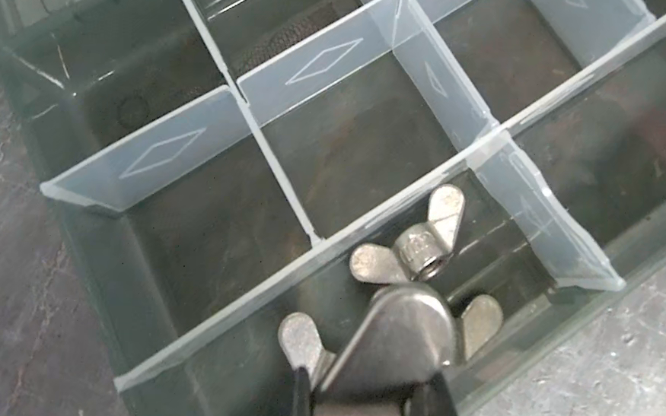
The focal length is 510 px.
The 3D distance between the spot at pixel (416, 373) and the spot at pixel (55, 390) comes to 0.193 m.
Between the spot at pixel (7, 118) and the spot at pixel (431, 261), the lens is nearest to the spot at pixel (431, 261).
Going straight from the spot at pixel (7, 118) to the spot at pixel (431, 261) covers 0.207 m.
In this image, the depth of the spot at pixel (426, 369) is roughly 0.091 m.
